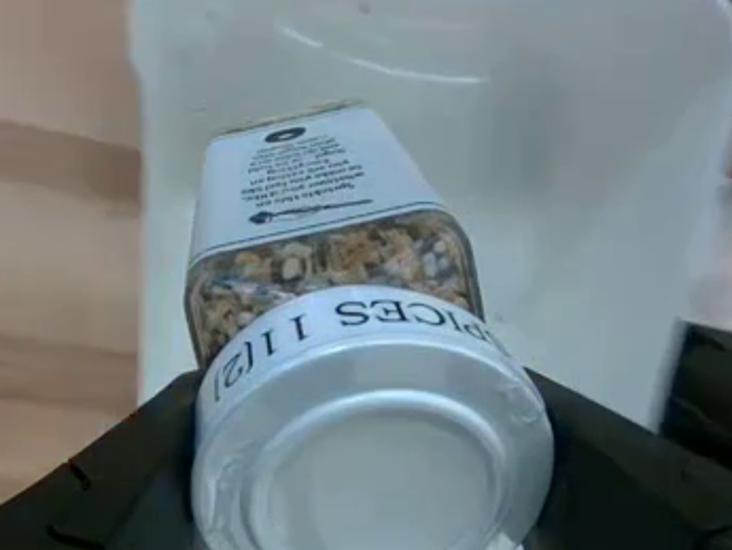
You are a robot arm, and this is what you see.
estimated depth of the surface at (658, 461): 7.8 centimetres
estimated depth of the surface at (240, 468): 8.0 centimetres
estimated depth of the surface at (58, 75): 21.0 centimetres
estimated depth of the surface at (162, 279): 23.1 centimetres
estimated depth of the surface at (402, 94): 22.6 centimetres
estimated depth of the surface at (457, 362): 8.0 centimetres
